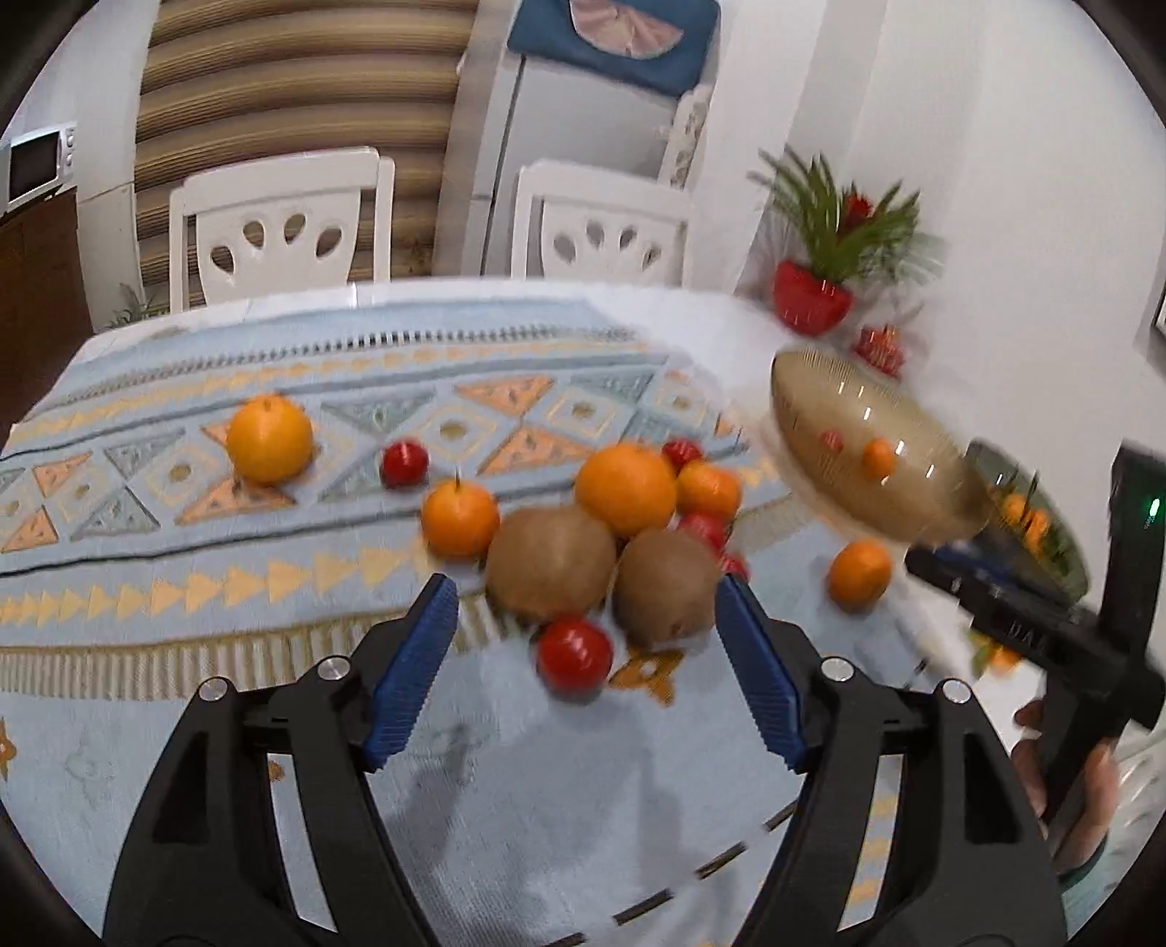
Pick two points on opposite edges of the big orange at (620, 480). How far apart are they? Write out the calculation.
Actual size ≈ 5.6 cm
Endpoints: (589, 456), (671, 519)
Size in pixels = √((671 - 589)² + (519 - 456)²) = 103 px
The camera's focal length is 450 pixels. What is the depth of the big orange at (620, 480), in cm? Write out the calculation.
Depth = focal length × actual size / size in pixels = 450 × 5.6 / 103 = 24.5 cm
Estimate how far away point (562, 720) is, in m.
0.173
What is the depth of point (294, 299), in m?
0.421
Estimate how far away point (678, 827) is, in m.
0.141
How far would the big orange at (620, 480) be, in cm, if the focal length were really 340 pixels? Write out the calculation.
Depth = focal length × actual size / size in pixels = 340 × 5.6 / 103 = 18.5 cm
